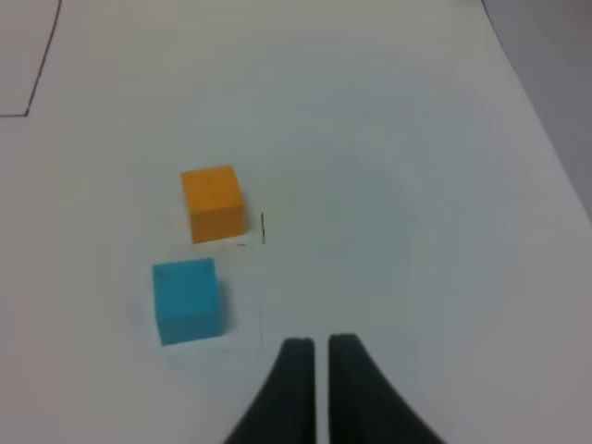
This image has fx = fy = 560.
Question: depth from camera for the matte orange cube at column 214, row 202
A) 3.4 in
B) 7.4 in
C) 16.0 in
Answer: C

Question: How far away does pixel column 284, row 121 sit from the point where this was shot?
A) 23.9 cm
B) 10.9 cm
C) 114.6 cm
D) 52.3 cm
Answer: D

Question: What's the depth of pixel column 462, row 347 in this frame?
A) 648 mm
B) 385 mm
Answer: B

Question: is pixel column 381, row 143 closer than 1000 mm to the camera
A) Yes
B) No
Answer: A

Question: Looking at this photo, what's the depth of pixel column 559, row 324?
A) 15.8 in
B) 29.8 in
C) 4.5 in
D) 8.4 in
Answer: A

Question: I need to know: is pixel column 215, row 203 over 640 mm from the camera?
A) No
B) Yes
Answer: A

